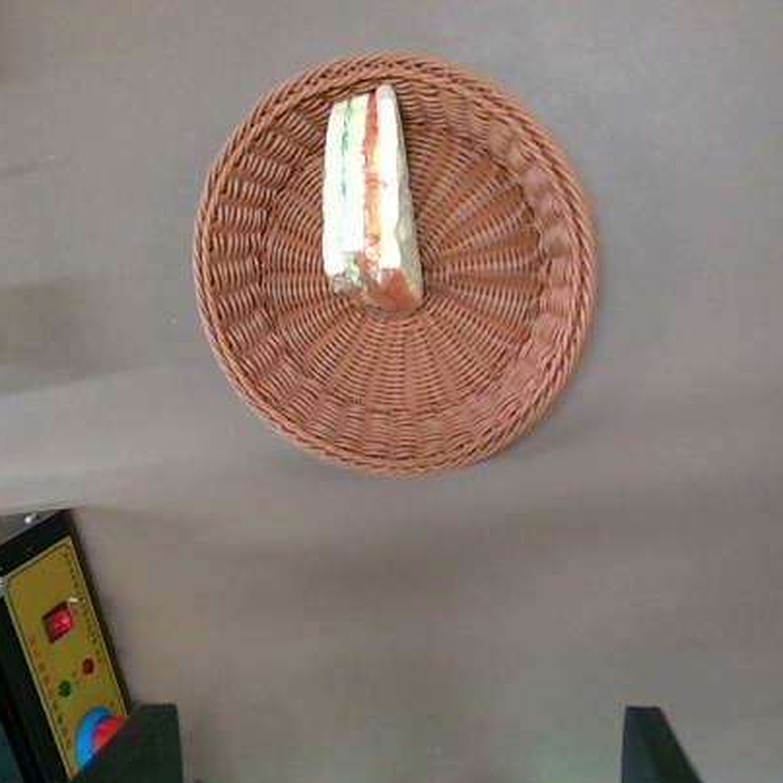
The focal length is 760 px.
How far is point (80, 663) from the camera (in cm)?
66.9
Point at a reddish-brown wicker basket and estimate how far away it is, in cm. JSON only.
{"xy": [430, 389], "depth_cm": 60.6}
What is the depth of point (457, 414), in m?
0.601
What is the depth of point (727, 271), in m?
0.570
